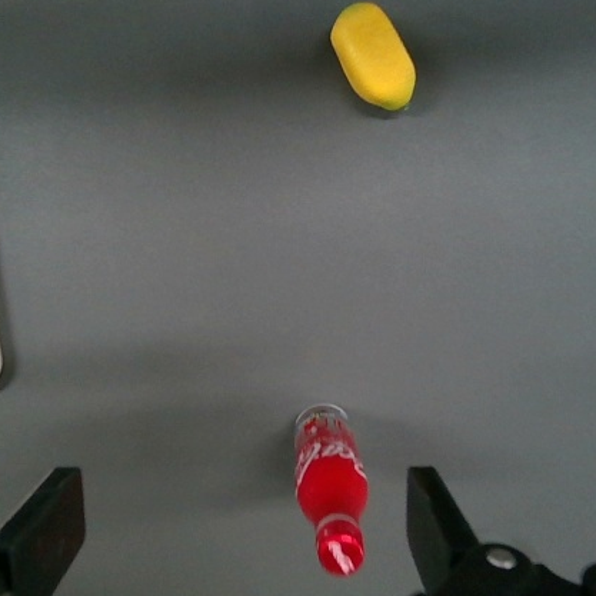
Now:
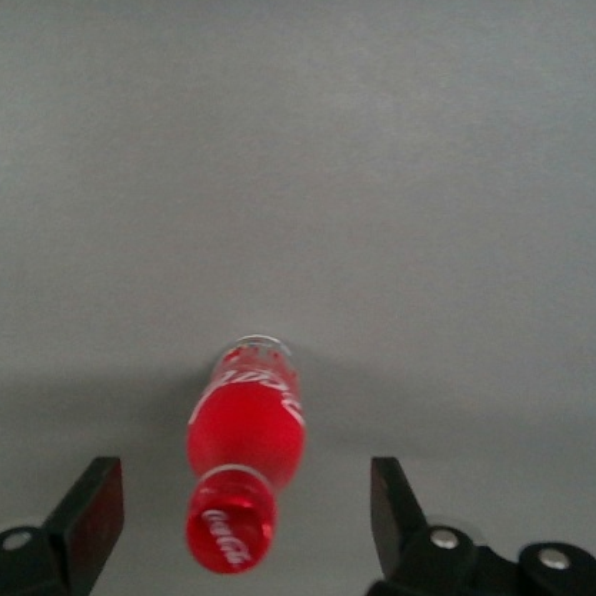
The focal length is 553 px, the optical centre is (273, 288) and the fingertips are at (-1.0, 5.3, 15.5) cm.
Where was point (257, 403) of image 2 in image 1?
[340, 470]
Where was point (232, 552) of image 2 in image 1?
[344, 565]
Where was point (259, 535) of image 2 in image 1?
[357, 554]
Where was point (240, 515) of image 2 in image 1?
[347, 544]
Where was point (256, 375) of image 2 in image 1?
[334, 447]
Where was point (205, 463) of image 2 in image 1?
[317, 513]
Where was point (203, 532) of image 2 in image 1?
[330, 556]
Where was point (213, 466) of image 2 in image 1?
[324, 516]
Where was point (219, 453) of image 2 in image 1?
[325, 507]
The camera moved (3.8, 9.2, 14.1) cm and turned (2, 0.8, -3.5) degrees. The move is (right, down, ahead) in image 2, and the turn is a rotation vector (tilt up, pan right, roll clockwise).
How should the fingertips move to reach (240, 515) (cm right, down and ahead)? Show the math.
Same point in image 1: (347, 544)
Lens distortion: small
Without the rotation = (347, 544) rotated by (-2, -0.8, 3.5) degrees = (324, 571)
Parallax in x = 324 − 240 = 84 px
Pixels from centre = 324 − 273 = 51 px
Depth = (focal length × move right − pixels from centre × move ahead) ÷ parallax = (553 × 3.8 − 51 × 14.1) ÷ 84 = (2101.4 − 719.1) ÷ 84 = 1382.3 ÷ 84 = 16.5 cm
Right of the camera = (x − centre x) × depth ÷ focal length = (240 − 273) × 16.5 ÷ 553 = -1.0 cm
Down from the camera = (y − centre y) × depth ÷ focal length = (515 − 288) × 16.5 ÷ 553 = 6.8 cm
From the fingertips = (right, down, depth) − fingertips = (-1.0, 6.8, 16.5) − (-1.0, 5.3, 15.5) = (0.0, 1.5, 1.0) cm
If I closed now, would that point be between the fingertips? maybe
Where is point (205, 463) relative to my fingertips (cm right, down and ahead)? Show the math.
Same point in image 1: (317, 513)
Lens distortion: small
Without the rotation = (317, 513) rotated by (-2, -0.8, 3.5) degrees = (295, 538)
Parallax in x = 295 − 205 = 90 px
Pixels from centre = 295 − 273 = 22 px
Depth = (focal length × move right − pixels from centre × move ahead) ÷ parallax = (553 × 3.8 − 22 × 14.1) ÷ 90 = (2101.4 − 310.2) ÷ 90 = 1791.2 ÷ 90 = 19.9 cm
Right of the camera = (x − centre x) × depth ÷ focal length = (205 − 273) × 19.9 ÷ 553 = -2.4 cm
Down from the camera = (y − centre y) × depth ÷ focal length = (463 − 288) × 19.9 ÷ 553 = 6.3 cm
From the fingertips = (right, down, depth) − fingertips = (-2.4, 6.3, 19.9) − (-1.0, 5.3, 15.5) = (-1.4, 1.0, 4.4) cm
If I closed now, would that point be between the fingertips? no
